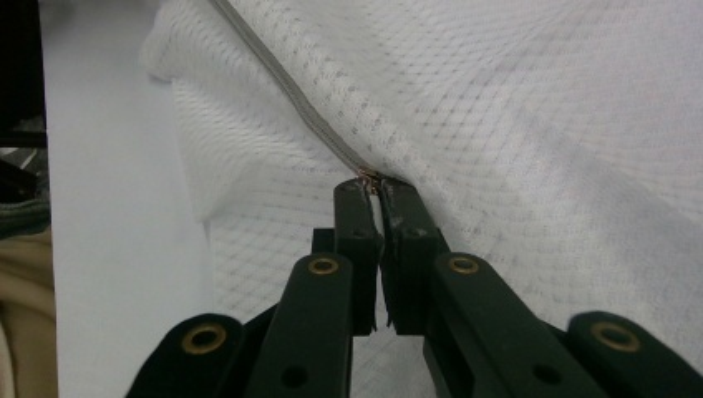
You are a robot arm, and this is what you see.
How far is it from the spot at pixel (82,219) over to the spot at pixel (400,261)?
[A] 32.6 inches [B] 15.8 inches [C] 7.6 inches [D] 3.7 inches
[C] 7.6 inches
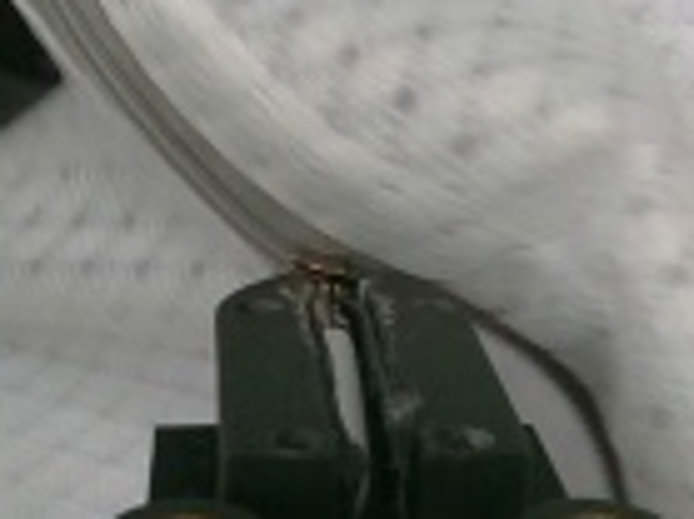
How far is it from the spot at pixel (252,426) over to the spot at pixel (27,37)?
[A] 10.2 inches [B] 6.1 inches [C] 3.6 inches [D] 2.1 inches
[D] 2.1 inches
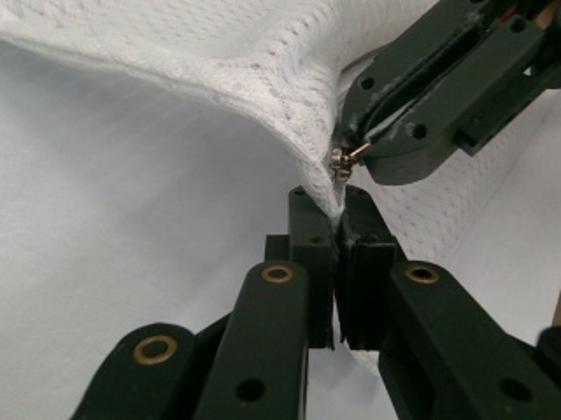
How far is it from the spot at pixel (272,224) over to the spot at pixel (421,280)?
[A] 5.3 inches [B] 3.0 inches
[B] 3.0 inches
